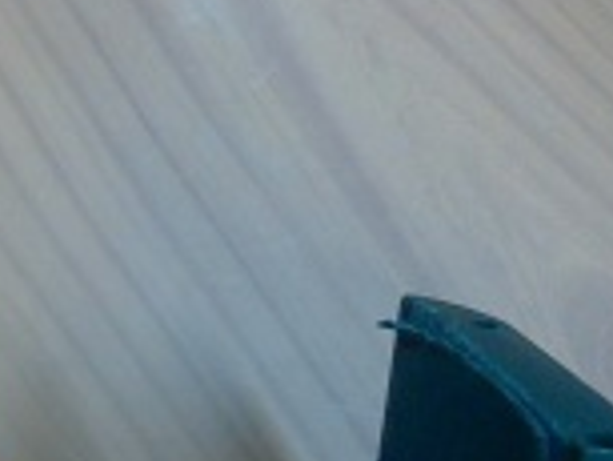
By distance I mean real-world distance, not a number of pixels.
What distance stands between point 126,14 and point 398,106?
1.87 inches

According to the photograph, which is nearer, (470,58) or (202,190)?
(202,190)

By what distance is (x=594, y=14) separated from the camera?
0.561ft

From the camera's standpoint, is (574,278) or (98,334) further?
(574,278)

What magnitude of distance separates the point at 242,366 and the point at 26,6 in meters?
0.068

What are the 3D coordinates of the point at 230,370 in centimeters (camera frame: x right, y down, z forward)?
(-1.1, 2.1, 13.0)

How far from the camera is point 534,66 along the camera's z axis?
6.45 inches

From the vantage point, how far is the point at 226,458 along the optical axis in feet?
0.412

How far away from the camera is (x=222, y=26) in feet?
0.490

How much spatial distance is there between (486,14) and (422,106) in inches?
0.87

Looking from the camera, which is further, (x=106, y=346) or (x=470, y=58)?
(x=470, y=58)

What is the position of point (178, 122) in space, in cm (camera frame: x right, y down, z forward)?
(-2.1, -1.7, 14.1)

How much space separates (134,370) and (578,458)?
2.67 inches

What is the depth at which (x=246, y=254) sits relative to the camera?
13.7 cm

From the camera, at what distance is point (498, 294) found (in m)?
0.147

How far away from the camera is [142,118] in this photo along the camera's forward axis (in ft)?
0.458

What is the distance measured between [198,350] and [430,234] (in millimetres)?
43

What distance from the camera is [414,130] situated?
0.502 ft

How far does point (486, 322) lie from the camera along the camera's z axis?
0.100 m

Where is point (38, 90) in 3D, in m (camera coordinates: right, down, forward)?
(-0.043, -0.023, 0.136)

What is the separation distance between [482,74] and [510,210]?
0.96 inches
